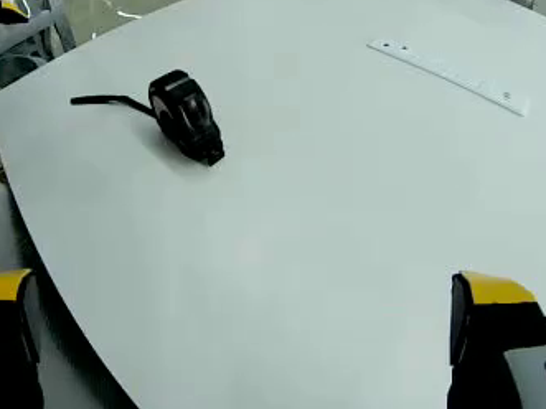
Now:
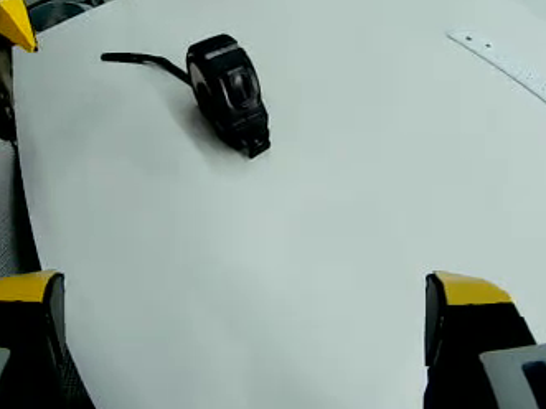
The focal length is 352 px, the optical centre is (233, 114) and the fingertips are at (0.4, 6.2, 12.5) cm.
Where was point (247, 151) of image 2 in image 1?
[206, 161]
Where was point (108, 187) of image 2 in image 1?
[96, 207]
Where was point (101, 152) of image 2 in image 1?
[85, 180]
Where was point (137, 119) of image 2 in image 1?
[110, 150]
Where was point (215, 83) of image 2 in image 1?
[175, 109]
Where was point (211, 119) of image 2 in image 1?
[175, 139]
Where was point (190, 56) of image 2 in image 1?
[152, 91]
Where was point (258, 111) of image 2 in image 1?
[211, 127]
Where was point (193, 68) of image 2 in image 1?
[156, 100]
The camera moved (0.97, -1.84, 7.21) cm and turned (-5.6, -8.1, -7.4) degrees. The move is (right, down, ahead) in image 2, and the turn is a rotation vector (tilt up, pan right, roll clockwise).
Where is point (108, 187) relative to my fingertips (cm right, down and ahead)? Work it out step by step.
In image 1: (96, 207)
Lens distortion: too large to triangulate
Depth: about 30.1 cm
Right of the camera: about -11.5 cm
Down from the camera: about 6.7 cm
Offset = (right, down, depth) - fingertips = (-11.5, 6.7, 30.1) - (0.4, 6.2, 12.5) = (-11.9, 0.5, 17.6) cm
Between the fingers? no
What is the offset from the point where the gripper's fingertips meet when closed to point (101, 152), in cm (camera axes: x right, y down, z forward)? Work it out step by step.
In image 1: (85, 180)
Lens distortion: too large to triangulate
Depth: about 33.2 cm
Right of the camera: about -13.2 cm
Down from the camera: about 3.8 cm
Offset = (right, down, depth) - fingertips = (-13.2, 3.8, 33.2) - (0.4, 6.2, 12.5) = (-13.6, -2.4, 20.7) cm
Between the fingers? no
